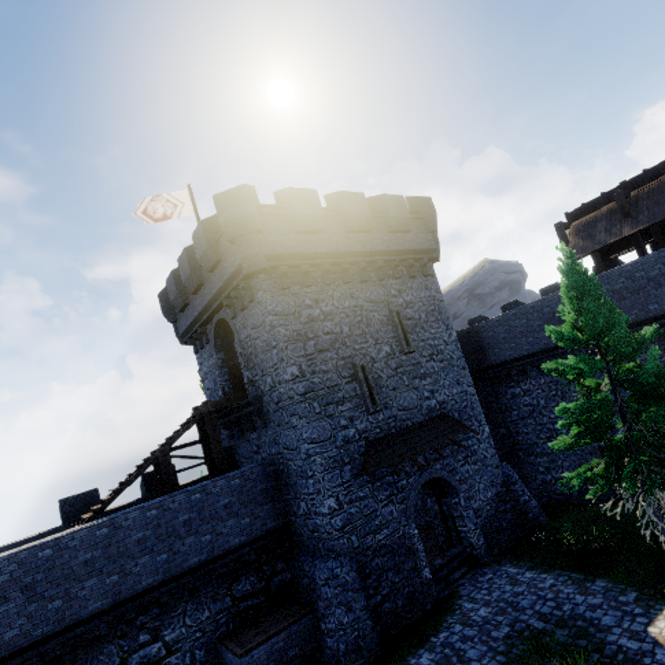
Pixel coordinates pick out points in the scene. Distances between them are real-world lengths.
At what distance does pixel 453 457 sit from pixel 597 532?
6.08m

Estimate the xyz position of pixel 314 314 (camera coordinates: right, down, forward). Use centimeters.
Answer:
(-68, -71, 1776)

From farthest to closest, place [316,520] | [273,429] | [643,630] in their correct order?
[273,429], [316,520], [643,630]

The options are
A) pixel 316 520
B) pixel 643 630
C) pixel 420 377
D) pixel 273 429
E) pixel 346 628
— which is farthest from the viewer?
pixel 420 377

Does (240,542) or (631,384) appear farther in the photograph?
(240,542)

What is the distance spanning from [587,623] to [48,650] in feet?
51.2

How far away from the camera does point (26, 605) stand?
1339cm

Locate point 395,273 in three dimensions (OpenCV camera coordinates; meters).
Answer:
(3.02, -2.79, 20.63)

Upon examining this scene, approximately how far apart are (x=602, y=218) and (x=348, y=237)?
12390mm

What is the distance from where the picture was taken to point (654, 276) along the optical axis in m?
17.5

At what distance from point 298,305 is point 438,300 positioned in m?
7.98

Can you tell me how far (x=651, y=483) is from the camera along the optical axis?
445 inches

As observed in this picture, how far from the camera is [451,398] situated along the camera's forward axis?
20.3 meters

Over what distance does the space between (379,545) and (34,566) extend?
10837mm

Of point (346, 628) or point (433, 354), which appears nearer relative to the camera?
point (346, 628)

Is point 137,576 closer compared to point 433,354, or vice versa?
point 137,576

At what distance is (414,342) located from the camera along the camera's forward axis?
794 inches

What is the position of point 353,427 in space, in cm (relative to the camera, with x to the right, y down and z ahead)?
(84, 369, 1710)

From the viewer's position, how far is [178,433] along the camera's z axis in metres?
17.7

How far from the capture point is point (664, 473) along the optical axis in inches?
530

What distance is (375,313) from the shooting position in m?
19.4

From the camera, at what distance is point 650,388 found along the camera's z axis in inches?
470

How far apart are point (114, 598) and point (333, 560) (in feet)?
22.9
